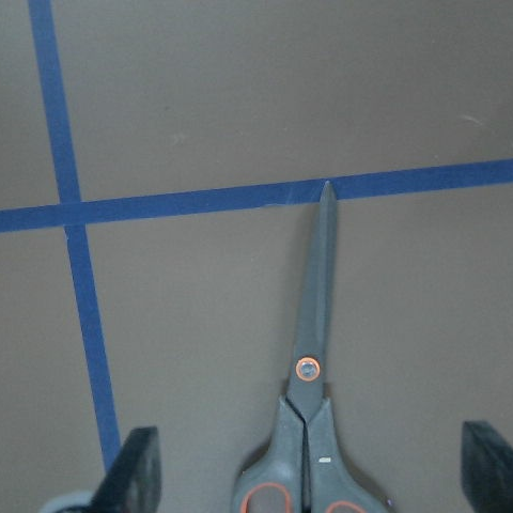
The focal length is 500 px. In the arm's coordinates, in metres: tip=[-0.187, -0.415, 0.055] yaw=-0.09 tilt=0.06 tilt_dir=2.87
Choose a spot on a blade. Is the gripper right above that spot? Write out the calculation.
Blade: at (305, 394)
Where the gripper would land: (306, 377)
Gap right in the picture: about 0.000 m
Gap up in the picture: about -0.009 m
Picture right, in the arm's axes = (cos(yaw), sin(yaw)) = (cos(-0.09), sin(-0.09)) = (0.996, -0.090)
Picture up, in the arm's axes = (-sin(yaw), cos(yaw)) = (0.090, 0.996)
Move = gap right * picture right + gap up * picture up = 0.000 * (0.996, -0.090) + (-0.009) * (0.090, 0.996) = (-0.001, -0.009) m
Goal = tip + move = (-0.187, -0.415) + (-0.001, -0.009) = (-0.188, -0.424) m
Distance to move = sqrt((-0.001)^2 + (-0.009)^2) = 0.009 m
Lined up (within 0.02 m)? 0.009 < 0.02, so yes
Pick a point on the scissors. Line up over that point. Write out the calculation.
Scissors: at (300, 470)
Where the gripper would land: (306, 377)
Gap right in the picture: about -0.003 m
Gap up in the picture: about -0.045 m
Picture right, in the arm's axes = (cos(yaw), sin(yaw)) = (cos(-0.09), sin(-0.09)) = (0.996, -0.090)
Picture up, in the arm's axes = (-sin(yaw), cos(yaw)) = (0.090, 0.996)
Move = gap right * picture right + gap up * picture up = -0.003 * (0.996, -0.090) + (-0.045) * (0.090, 0.996) = (-0.007, -0.045) m
Goal = tip + move = (-0.187, -0.415) + (-0.007, -0.045) = (-0.194, -0.460) m
Distance to move = sqrt((-0.007)^2 + (-0.045)^2) = 0.046 m
Lined up before moving (within 0.02 m)? 0.046 >= 0.02, so no
